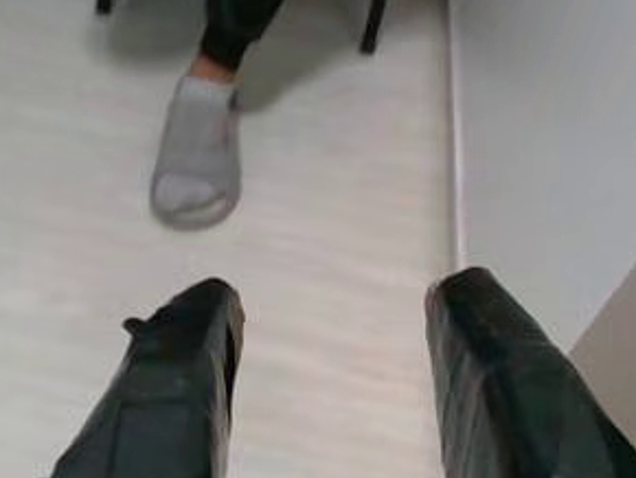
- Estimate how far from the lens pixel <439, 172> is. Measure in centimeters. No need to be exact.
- approximately 118 centimeters
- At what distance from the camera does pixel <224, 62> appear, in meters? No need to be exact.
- approximately 1.08 meters
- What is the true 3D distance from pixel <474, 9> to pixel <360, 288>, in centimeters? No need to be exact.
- approximately 40 centimeters
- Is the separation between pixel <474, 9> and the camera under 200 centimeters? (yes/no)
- yes
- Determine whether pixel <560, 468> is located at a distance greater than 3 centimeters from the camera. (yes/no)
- yes
